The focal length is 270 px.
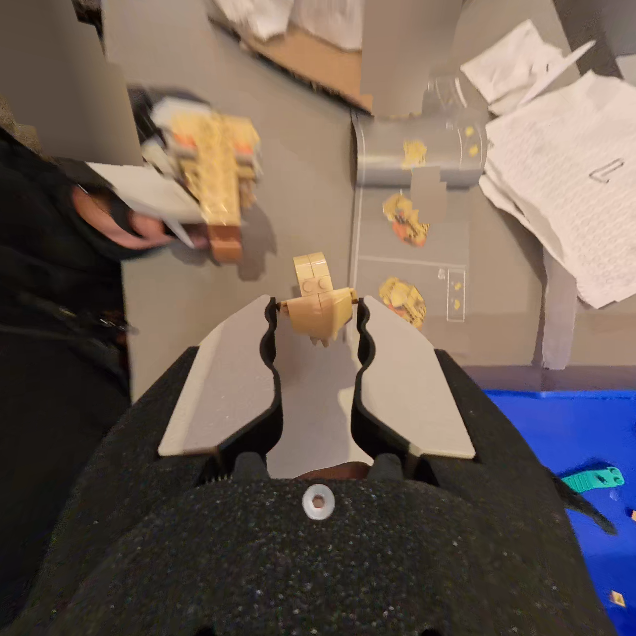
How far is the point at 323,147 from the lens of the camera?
0.313m

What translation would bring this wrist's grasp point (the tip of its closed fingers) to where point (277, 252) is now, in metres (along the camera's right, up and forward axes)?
(-0.045, 0.063, 0.151)

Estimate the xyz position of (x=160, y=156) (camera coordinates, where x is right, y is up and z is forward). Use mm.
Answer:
(-119, 122, 201)

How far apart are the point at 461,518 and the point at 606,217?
349 millimetres

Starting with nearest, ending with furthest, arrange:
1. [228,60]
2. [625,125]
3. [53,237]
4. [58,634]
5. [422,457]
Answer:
[58,634]
[422,457]
[53,237]
[625,125]
[228,60]

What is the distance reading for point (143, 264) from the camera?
0.969 ft

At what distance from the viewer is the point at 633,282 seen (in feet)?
0.850

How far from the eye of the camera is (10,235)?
0.222 metres

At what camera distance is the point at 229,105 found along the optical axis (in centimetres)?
32.4

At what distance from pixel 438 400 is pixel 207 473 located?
62mm

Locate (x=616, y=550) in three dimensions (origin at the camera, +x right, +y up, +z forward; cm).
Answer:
(27.2, -21.2, 24.3)

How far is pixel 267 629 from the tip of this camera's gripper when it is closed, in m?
0.120

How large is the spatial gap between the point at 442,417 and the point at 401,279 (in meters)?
0.232

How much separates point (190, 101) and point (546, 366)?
376 mm

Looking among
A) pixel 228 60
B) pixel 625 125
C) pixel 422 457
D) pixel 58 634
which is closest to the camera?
pixel 58 634

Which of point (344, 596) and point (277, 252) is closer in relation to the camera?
point (344, 596)

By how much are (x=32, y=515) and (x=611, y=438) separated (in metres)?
0.499

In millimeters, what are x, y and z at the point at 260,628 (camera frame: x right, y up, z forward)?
(-8, -43, 37)

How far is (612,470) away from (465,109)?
389mm

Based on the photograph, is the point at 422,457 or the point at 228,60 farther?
the point at 228,60

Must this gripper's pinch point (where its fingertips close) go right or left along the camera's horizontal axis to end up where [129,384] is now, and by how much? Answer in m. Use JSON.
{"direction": "left", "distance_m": 0.199}

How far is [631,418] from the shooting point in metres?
0.259

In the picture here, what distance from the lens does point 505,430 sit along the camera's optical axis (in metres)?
0.067

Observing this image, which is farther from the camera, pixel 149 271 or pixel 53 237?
pixel 149 271

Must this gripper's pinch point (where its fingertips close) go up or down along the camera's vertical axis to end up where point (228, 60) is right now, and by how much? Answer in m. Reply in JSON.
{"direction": "up", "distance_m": 0.311}

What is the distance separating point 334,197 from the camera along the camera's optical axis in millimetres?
303

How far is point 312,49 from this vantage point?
12.91 inches
